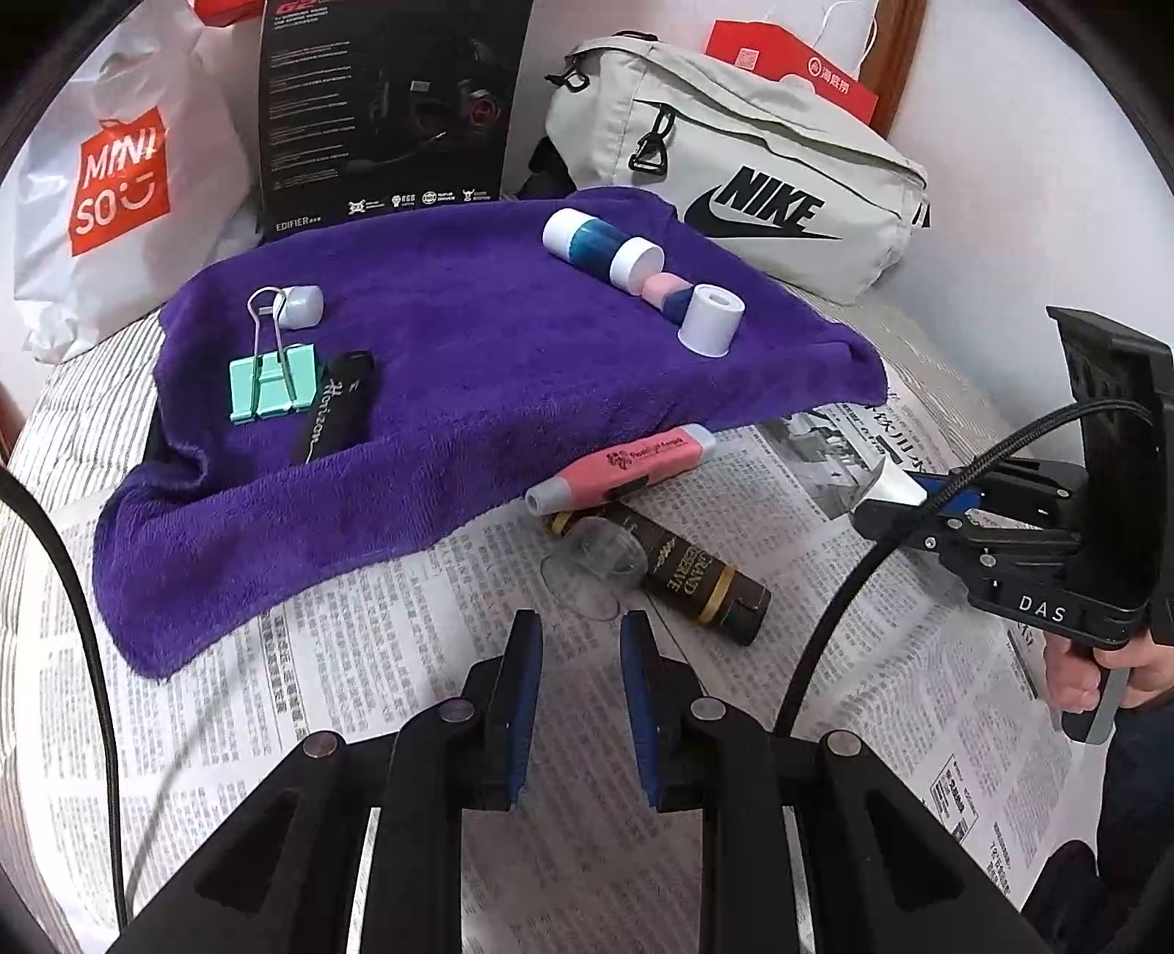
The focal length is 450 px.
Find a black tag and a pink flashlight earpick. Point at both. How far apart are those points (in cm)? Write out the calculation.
Black tag: at (331, 412), depth ≈ 14.5 cm
Pink flashlight earpick: at (624, 470), depth ≈ 14.8 cm
Gap in the image plane ≈ 10.8 cm
Depth gap = 14.8 − 14.5 = 0.3 cm
Straight-line distance = √(gap in the image plane² + depth gap²) = √(10.8² + 0.3²) = 10.8 cm
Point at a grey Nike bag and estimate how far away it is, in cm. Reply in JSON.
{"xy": [742, 169], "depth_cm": 27.2}
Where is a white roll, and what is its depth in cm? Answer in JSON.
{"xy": [711, 320], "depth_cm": 21.2}
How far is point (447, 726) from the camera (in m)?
0.072
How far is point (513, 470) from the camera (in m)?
0.141
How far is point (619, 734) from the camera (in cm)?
11.4
